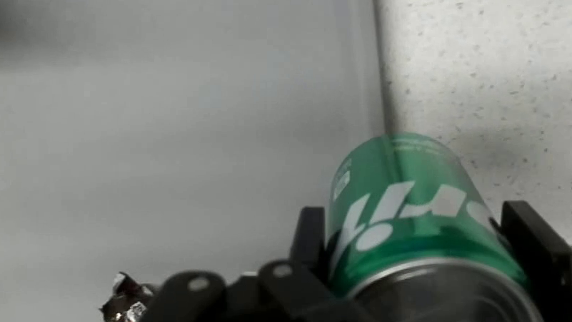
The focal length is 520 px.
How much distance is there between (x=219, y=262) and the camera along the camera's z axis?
12.92 inches

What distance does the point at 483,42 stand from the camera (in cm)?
27.2

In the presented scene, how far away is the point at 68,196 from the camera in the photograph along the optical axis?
320 mm

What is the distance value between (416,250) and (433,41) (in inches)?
7.02

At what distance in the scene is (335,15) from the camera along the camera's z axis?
0.269 meters

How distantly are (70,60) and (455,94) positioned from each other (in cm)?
20.8

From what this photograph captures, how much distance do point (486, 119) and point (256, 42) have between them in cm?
13.3

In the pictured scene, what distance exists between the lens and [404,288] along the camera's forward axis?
0.121 metres

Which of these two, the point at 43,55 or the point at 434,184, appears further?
the point at 43,55

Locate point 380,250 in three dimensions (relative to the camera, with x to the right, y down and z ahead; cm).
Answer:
(2.3, 2.2, 12.7)

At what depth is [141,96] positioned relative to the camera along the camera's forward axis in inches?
11.55

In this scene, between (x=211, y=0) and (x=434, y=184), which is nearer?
(x=434, y=184)

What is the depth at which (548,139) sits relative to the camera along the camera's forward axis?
0.288 meters

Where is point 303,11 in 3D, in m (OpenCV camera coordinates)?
(0.009, -0.076, 0.270)

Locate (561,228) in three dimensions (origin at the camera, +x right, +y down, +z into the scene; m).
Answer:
(0.167, 0.041, 0.306)

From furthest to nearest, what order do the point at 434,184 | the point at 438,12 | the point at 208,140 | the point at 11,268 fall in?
the point at 11,268, the point at 208,140, the point at 438,12, the point at 434,184

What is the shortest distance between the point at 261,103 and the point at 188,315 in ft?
0.638

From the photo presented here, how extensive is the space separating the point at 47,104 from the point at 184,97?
7.7cm

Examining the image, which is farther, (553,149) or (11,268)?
(11,268)

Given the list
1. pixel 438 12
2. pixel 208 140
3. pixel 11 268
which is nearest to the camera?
pixel 438 12

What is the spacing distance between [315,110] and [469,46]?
88 mm

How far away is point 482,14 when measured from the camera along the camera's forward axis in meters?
0.267

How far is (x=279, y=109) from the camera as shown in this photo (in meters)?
0.290
